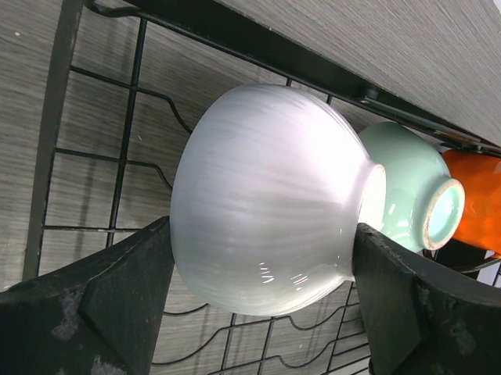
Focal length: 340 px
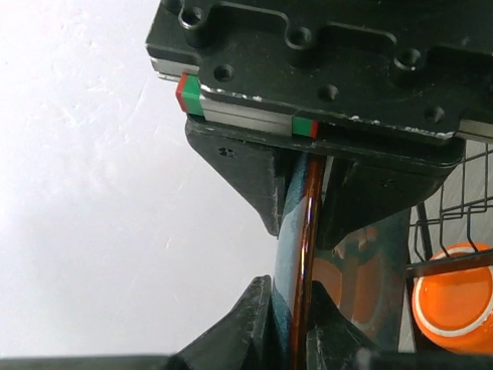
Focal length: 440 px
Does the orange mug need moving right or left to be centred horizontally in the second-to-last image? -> left
